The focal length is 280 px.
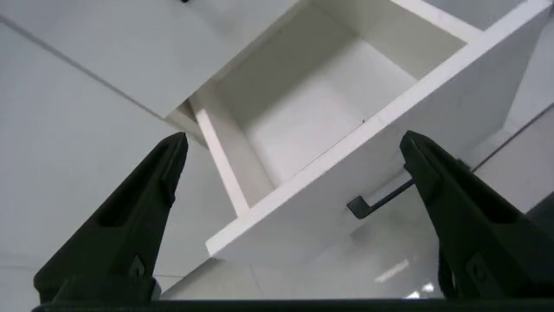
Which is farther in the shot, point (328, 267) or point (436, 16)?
point (328, 267)

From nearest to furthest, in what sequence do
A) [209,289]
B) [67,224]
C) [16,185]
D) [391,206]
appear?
[16,185], [67,224], [391,206], [209,289]

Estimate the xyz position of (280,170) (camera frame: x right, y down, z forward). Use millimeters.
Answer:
(10, 18, 522)

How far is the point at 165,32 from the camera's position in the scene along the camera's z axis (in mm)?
330

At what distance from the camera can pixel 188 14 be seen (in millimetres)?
326

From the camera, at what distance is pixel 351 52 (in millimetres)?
543

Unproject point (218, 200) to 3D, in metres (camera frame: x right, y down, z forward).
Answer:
(-0.118, 0.083, 0.589)

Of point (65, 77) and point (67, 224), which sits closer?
point (65, 77)

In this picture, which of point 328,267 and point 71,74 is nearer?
point 71,74

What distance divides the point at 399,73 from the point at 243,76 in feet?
1.057

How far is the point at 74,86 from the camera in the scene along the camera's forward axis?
32.9cm

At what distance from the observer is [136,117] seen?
15.32 inches

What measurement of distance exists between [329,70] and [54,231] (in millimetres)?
564

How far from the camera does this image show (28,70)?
0.987ft

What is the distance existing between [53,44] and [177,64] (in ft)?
0.414

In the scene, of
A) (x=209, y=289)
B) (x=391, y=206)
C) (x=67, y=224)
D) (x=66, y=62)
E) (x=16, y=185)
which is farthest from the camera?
(x=209, y=289)

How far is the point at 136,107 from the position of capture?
0.379 metres

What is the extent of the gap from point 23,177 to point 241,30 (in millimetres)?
352

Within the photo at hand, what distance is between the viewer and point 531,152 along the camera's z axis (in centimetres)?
64.0

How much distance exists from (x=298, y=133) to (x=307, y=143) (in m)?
0.031

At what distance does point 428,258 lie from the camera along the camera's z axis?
25.50 inches

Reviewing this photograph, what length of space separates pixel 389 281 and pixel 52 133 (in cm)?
70.8

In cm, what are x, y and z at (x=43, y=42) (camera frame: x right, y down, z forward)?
(-23.7, -12.1, 29.0)
